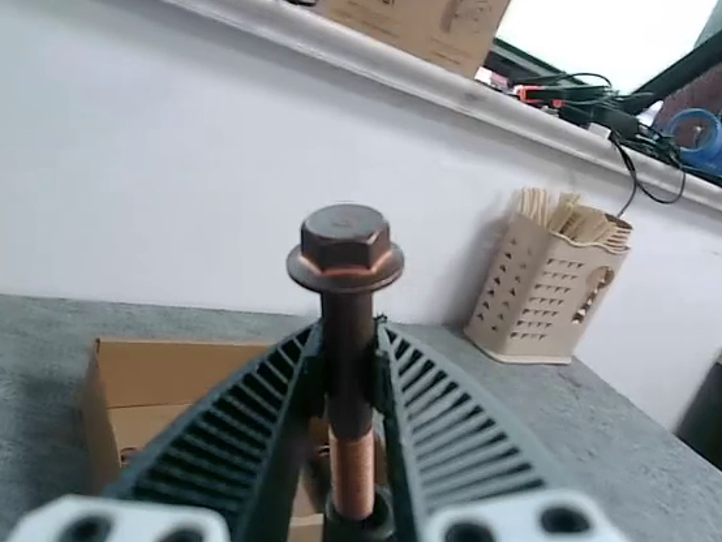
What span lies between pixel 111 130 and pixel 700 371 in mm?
1037

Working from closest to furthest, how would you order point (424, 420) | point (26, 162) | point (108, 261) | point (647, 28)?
point (424, 420)
point (26, 162)
point (108, 261)
point (647, 28)

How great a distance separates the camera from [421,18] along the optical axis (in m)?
0.460

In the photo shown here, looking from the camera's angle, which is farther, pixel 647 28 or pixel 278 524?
pixel 647 28

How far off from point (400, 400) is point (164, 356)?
302 millimetres

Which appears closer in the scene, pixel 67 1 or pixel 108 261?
pixel 67 1

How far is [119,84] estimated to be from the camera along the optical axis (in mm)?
416

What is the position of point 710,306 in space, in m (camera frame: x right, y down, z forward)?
(0.561, 0.057, 0.960)

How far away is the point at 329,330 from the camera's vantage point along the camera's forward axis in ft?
0.404

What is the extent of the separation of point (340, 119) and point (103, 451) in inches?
13.22

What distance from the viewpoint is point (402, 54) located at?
1.545ft

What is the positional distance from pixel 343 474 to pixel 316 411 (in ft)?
0.085

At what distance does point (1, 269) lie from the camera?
435 millimetres

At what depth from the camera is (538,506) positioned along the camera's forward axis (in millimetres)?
78

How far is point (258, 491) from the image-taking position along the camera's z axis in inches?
3.49

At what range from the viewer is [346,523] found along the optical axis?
0.152 metres

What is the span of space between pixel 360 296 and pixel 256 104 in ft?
1.285

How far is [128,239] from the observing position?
473 millimetres

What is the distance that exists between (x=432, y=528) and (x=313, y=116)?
463 mm

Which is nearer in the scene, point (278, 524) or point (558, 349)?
point (278, 524)

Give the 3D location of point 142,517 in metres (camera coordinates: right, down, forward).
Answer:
(-0.028, 0.031, 0.075)

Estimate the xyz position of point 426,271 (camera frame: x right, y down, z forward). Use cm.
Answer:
(7.4, 0.1, 65.9)

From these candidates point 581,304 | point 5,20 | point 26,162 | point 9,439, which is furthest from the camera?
point 581,304
